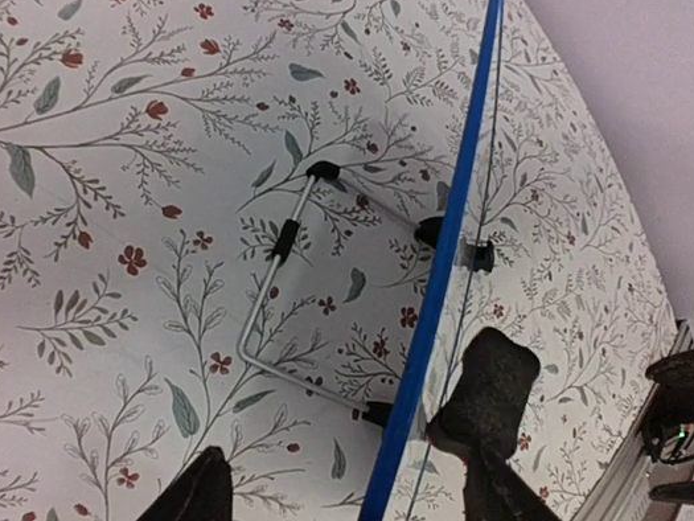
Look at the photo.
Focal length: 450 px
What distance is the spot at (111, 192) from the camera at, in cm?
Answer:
24.4cm
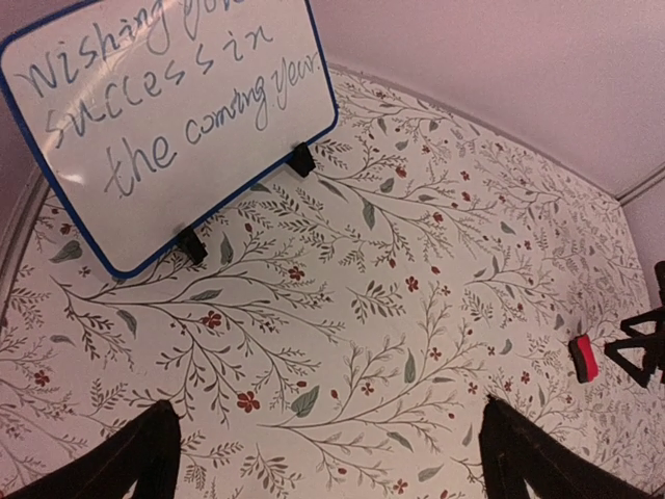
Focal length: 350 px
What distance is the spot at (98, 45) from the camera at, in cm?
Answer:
18.7cm
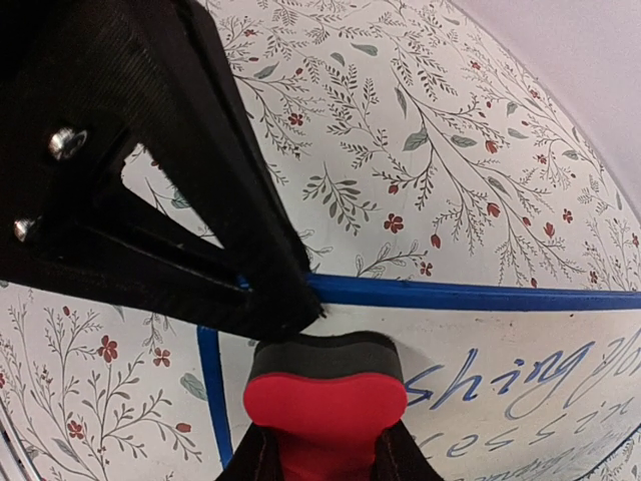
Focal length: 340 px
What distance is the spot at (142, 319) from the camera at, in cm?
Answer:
22.7cm
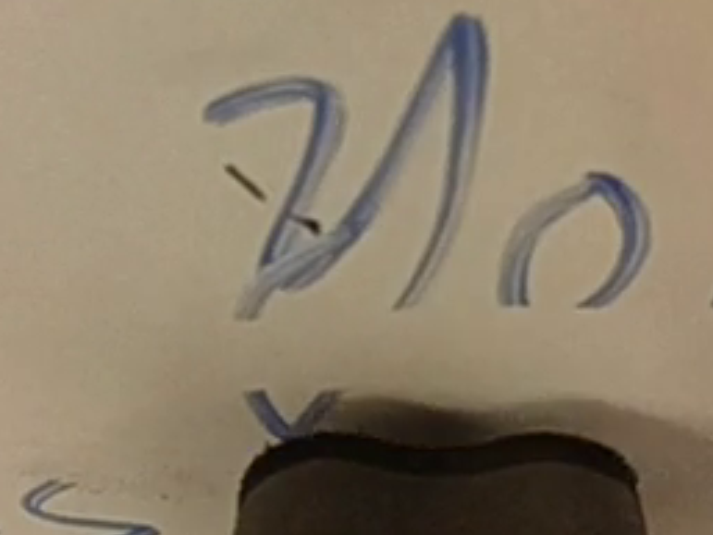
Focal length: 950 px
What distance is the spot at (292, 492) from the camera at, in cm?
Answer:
8.1cm
